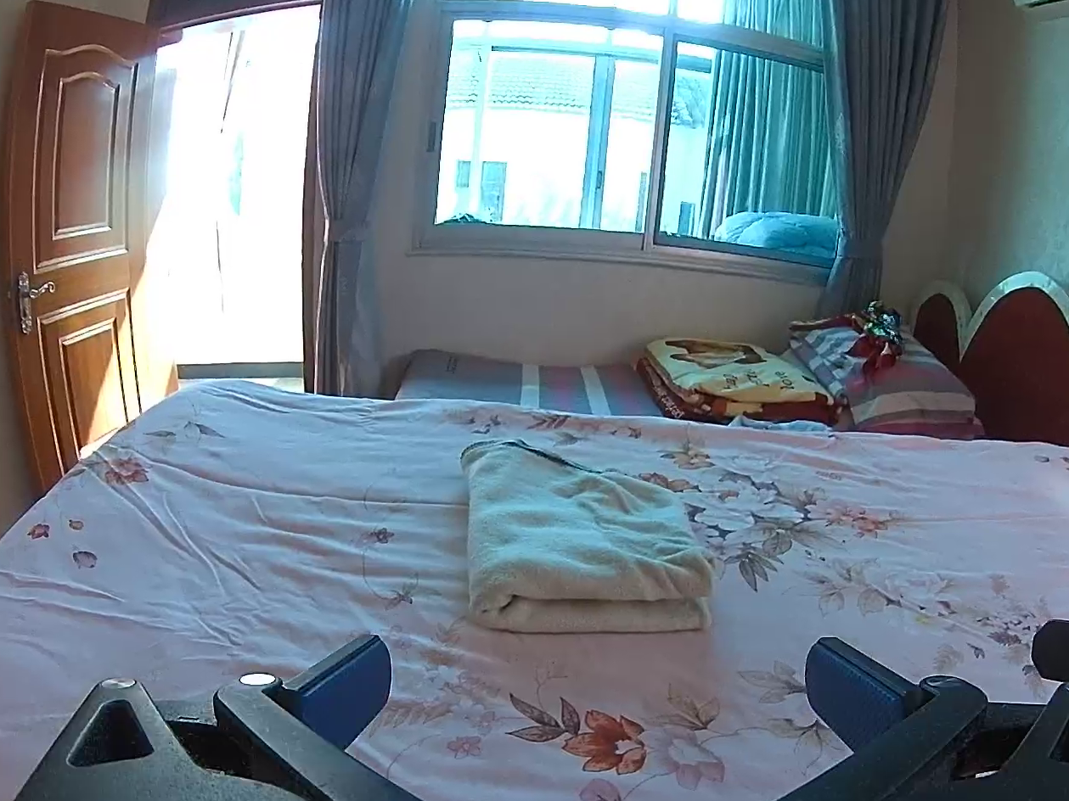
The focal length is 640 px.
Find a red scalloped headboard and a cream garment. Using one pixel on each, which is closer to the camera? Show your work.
Red scalloped headboard: at (1050, 371), depth ≈ 161.7 cm
Cream garment: at (579, 547), depth ≈ 53.9 cm
Compare the depths: 53.9 < 161.7
Closer to the camera: cream garment
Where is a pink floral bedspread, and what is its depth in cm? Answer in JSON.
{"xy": [219, 531], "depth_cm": 55.6}
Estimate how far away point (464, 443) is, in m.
0.84
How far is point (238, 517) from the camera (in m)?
0.59
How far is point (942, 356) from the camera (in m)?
2.20
